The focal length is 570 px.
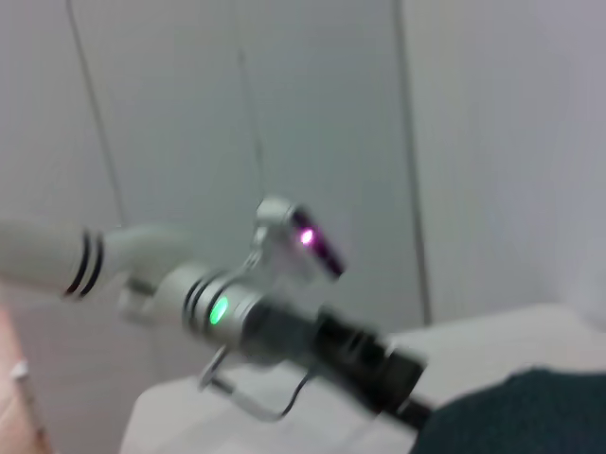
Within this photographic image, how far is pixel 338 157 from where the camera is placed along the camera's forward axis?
1.41 m

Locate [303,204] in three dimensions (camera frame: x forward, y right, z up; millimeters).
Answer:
(1440, -15, 62)

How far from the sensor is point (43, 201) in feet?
4.72

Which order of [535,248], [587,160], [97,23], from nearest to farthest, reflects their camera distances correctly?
[587,160] < [535,248] < [97,23]

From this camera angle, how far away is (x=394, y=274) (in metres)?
1.48

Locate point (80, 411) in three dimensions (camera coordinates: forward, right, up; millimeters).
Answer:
(1610, -635, -509)

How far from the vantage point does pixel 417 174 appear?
1.34m

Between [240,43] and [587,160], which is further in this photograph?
[240,43]

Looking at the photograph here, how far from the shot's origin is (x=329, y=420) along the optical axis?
65.0 centimetres

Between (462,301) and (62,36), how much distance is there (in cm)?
107.2

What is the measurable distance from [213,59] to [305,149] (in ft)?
0.99

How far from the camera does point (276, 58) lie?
1349 millimetres

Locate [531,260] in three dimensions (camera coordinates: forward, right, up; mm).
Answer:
(836, 322, -45)

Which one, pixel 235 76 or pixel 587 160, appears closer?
pixel 587 160

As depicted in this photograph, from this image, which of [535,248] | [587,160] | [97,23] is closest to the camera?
[587,160]

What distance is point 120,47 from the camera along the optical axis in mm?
1343

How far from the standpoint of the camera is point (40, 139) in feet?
4.58

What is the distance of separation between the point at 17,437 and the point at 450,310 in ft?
5.74

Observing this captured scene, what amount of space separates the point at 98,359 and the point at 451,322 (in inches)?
36.83

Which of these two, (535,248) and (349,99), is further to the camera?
(349,99)

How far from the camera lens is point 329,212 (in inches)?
56.86

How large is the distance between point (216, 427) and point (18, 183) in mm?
1028

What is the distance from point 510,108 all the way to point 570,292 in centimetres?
26.6
